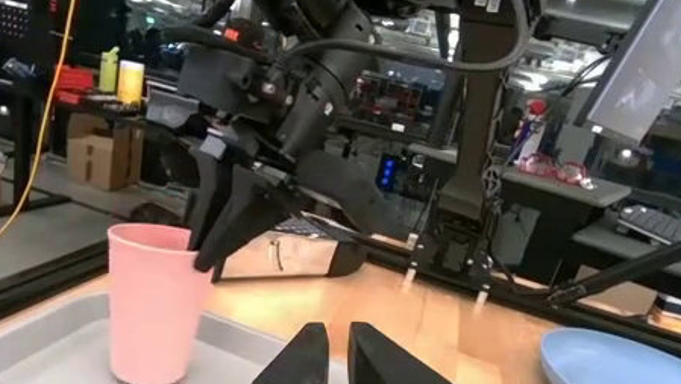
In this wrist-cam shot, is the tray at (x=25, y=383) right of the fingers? No.
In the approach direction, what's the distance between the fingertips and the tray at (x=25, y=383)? 19cm.
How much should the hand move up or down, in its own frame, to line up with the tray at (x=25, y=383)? Down by 14cm.
